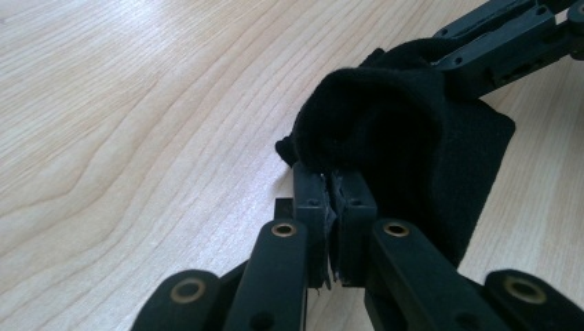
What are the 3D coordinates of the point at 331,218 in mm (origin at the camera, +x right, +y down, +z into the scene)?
(11, 15, 83)

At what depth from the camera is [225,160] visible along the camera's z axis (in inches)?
4.91

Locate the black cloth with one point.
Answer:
(400,138)

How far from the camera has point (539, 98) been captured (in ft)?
0.532

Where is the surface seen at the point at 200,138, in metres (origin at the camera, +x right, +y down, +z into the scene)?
(-0.039, -0.011, 0.128)

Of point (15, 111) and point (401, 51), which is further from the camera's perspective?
point (15, 111)

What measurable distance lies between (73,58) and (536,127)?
23.1cm

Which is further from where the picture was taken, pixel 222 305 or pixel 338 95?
pixel 338 95

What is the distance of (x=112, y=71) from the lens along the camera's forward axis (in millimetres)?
138

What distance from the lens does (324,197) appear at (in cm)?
8.3

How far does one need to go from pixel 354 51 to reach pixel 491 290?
136mm

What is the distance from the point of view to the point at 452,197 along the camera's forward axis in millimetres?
87

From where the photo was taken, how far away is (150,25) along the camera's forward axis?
15.4 cm

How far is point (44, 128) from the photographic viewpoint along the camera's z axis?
0.122 m

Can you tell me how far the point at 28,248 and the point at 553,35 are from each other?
192mm

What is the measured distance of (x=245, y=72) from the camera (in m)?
0.147

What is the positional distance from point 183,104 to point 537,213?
0.165 m

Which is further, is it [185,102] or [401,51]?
[185,102]
